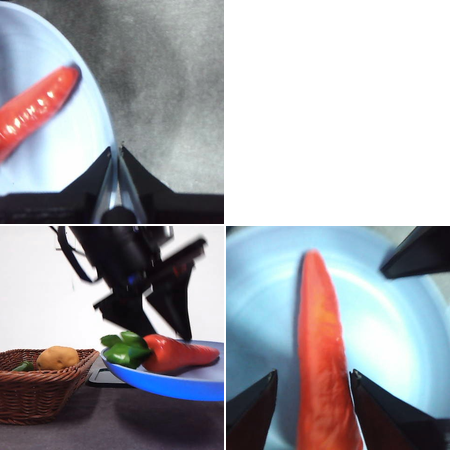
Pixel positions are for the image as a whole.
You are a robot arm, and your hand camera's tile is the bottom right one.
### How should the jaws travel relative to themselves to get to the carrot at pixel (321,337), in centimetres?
Right by 0.4 cm, up by 1.4 cm and forward by 2.9 cm.

